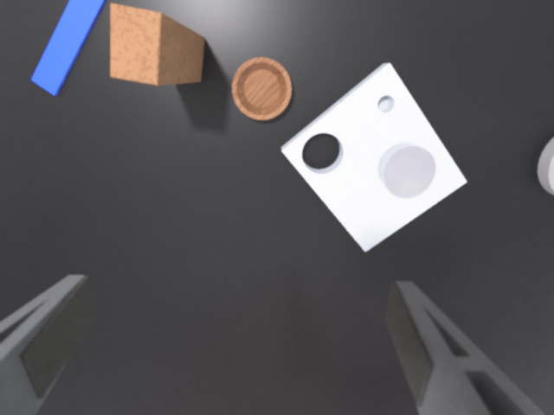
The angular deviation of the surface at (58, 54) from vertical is 90°.
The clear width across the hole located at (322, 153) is 4.5 cm.
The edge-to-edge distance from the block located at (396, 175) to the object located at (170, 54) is 11.0 cm.
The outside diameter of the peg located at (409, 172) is 5.4 cm.
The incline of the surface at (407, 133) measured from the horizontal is 0°.
